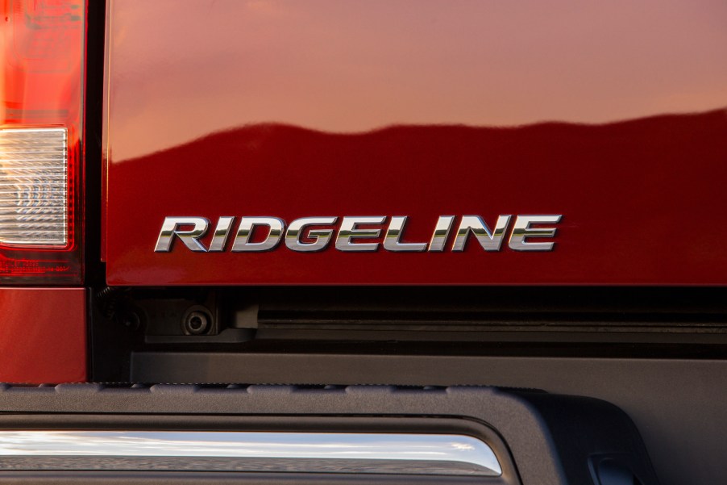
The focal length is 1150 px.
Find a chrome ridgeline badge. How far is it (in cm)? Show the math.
Location: (354, 234)
Endpoints: (160, 234), (554, 234)
Size in pixels = 554 - 160 = 394 px
Real size ~ 27.7 cm
Distance = focal length * real size / size in pixels = 1150 * 27.7 / 394 = 80.9 cm
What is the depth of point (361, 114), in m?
0.797
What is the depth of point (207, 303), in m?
0.911
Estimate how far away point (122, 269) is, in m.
0.818
